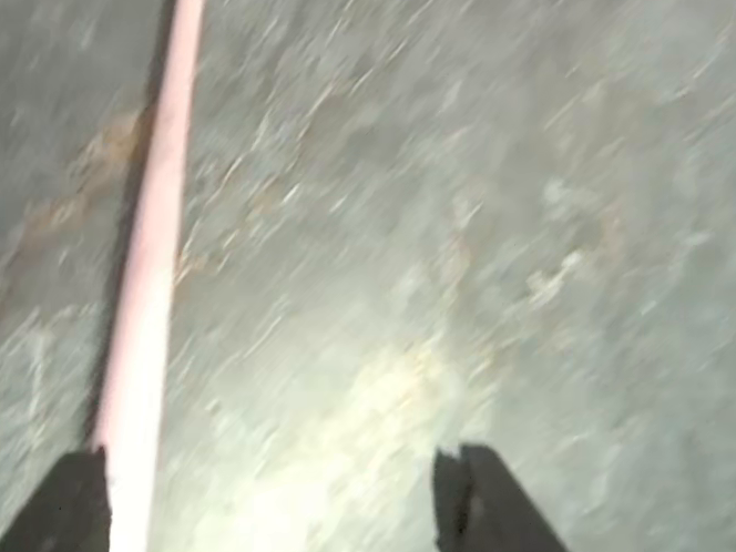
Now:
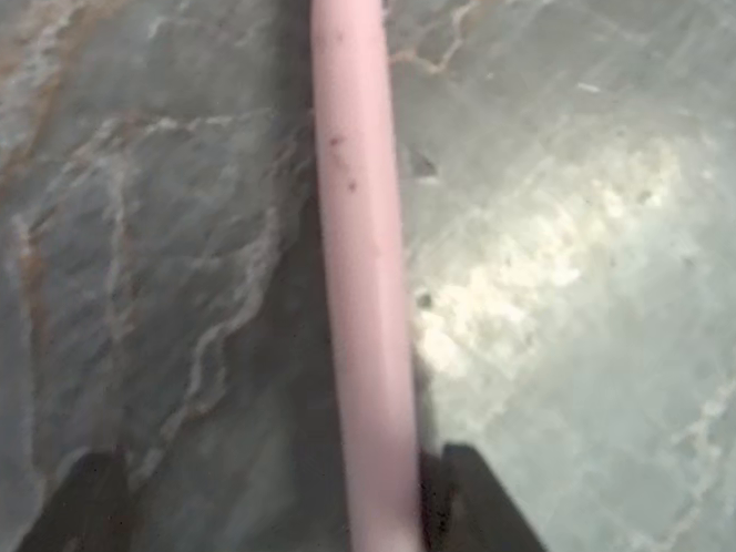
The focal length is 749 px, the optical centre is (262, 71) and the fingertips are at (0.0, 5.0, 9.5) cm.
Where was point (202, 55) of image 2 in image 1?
[89, 271]
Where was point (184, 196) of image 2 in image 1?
[78, 352]
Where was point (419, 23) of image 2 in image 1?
[206, 247]
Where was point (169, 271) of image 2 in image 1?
[67, 400]
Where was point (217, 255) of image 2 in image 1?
[96, 388]
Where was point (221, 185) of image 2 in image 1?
[99, 343]
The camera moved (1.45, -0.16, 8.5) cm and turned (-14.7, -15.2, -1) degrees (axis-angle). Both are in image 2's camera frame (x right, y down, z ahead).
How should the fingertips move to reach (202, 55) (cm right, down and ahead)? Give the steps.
Same point in image 1: (89, 271)
Lens distortion: small
Without the rotation = (89, 271) rotated by (14.7, 15.2, 1) degrees = (292, 70)
Shift in x = 292 - 202 = 90 px
Pixels from centre = 292 - 262 = 30 px
Depth = (focal length * move right - pixels from centre * move ahead) / shift = (749 * 1.45 - 30 * 8.5) / 90 = (1086.05 - 255) / 90 = 831.05 / 90 = 9.2 cm
Right of the camera = (x - centre x) * depth / focal length = (202 - 262) * 9.2 / 749 = -0.7 cm
Down from the camera = (y - centre y) * depth / focal length = (55 - 71) * 9.2 / 749 = -0.2 cm
From the fingertips = (right, down, depth) - fingertips = (-0.7, -0.2, 9.2) - (0.0, 5.0, 9.5) = (-0.7, -5.2, -0.3) cm
Is that point where the fingertips would close? no
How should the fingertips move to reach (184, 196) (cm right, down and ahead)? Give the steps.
Same point in image 1: (78, 352)
Lens distortion: small
Without the rotation = (78, 352) rotated by (14.7, 15.2, 1) degrees = (283, 141)
Shift in x = 283 - 184 = 99 px
Pixels from centre = 283 - 262 = 21 px
Depth = (focal length * move right - pixels from centre * move ahead) / shift = (749 * 1.45 - 21 * 8.5) / 99 = (1086.05 - 178.5) / 99 = 907.55 / 99 = 9.2 cm
Right of the camera = (x - centre x) * depth / focal length = (184 - 262) * 9.2 / 749 = -1.0 cm
Down from the camera = (y - centre y) * depth / focal length = (196 - 71) * 9.2 / 749 = 1.5 cm
From the fingertips = (right, down, depth) - fingertips = (-1.0, 1.5, 9.2) - (0.0, 5.0, 9.5) = (-1.0, -3.5, -0.3) cm
Is that point where the fingertips would close? no
